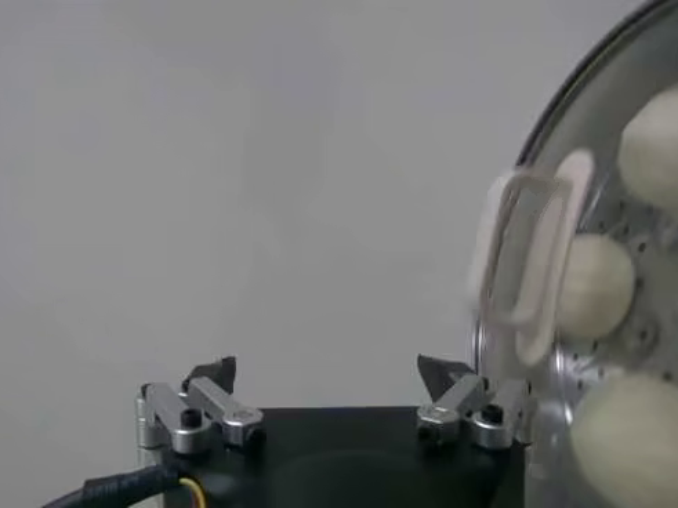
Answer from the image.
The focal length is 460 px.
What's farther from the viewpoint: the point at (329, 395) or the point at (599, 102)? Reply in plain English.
It's the point at (329, 395).
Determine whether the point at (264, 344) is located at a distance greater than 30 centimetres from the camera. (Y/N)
Y.
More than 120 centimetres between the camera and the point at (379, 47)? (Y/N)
N.
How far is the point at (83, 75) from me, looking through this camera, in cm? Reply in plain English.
I'd say 56.1 centimetres.
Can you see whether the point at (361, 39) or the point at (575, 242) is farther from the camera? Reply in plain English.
The point at (361, 39), I'd say.
